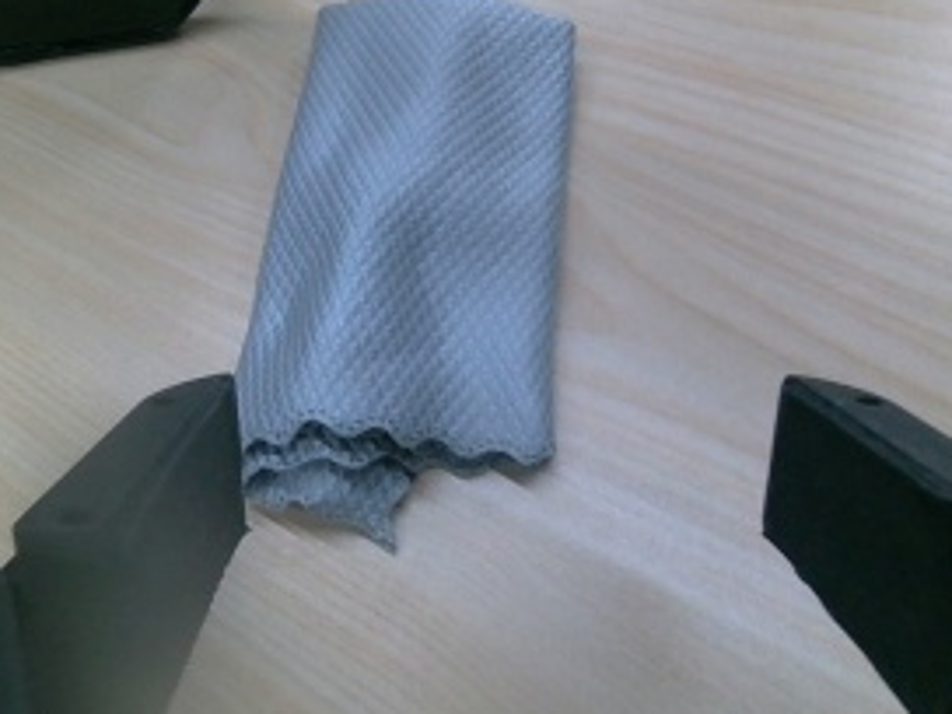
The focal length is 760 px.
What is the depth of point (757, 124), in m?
0.20
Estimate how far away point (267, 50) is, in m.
0.22
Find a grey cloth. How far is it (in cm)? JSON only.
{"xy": [397, 358], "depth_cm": 15.6}
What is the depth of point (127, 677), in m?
0.07
